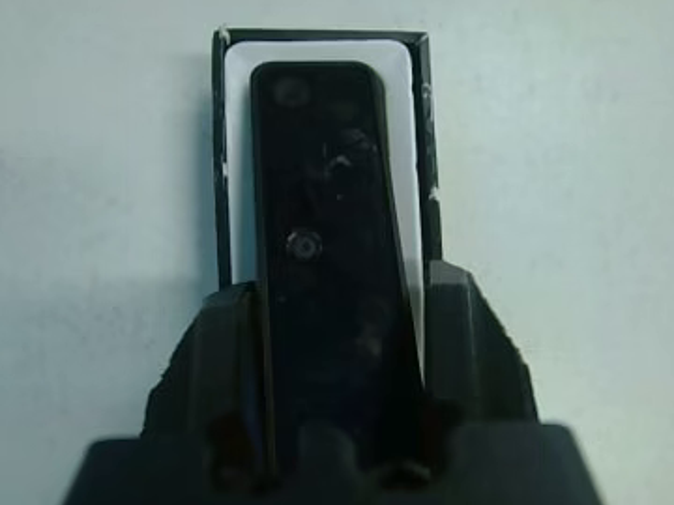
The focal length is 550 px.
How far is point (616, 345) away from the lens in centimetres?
14.9

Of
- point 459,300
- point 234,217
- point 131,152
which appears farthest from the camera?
point 131,152

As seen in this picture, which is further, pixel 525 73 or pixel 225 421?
pixel 525 73

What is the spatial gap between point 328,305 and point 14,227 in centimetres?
8.3

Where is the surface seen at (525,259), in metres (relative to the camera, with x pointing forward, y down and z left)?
(0.150, 0.002, -0.051)

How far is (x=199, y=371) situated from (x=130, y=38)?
3.93 inches

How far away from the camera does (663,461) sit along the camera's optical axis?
14.5 cm

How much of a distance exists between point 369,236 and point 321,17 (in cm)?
7.5

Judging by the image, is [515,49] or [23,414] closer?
[23,414]

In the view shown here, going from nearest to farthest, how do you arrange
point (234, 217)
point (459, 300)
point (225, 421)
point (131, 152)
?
point (225, 421), point (459, 300), point (234, 217), point (131, 152)

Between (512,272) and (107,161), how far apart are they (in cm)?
10.8

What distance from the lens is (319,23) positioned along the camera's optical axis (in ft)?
0.507

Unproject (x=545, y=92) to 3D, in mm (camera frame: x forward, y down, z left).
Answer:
(160, -44, -58)

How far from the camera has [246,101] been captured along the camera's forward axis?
0.121 metres

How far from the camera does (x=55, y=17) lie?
0.476 feet

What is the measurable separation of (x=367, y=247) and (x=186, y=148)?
61 millimetres

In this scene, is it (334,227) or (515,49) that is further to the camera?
(515,49)

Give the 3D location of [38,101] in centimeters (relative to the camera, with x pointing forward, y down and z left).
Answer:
(14.1, -3.7, 7.3)

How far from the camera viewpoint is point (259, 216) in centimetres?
11.2

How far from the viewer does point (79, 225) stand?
13.7cm

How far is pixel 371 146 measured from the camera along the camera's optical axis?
11.7cm

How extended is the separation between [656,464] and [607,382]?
0.026 meters

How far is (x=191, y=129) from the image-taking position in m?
0.145
